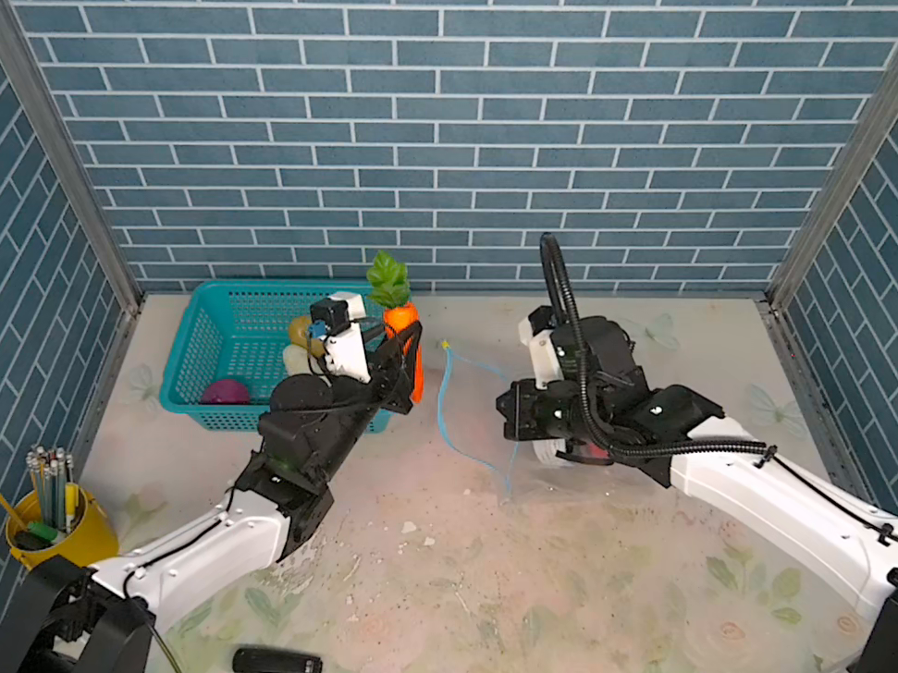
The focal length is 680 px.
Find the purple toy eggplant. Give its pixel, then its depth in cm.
(226, 392), 102.4 cm
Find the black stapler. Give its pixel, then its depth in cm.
(256, 666), 79.4 cm
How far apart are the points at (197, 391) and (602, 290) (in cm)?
74.1
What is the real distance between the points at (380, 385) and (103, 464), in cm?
54.8
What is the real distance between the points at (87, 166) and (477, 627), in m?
0.895
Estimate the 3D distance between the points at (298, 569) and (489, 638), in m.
0.267
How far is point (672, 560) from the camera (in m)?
0.925
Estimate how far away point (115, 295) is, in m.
1.229
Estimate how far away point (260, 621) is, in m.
0.869
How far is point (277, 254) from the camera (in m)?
1.200
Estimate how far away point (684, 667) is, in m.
0.840
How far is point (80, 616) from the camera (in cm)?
47.5
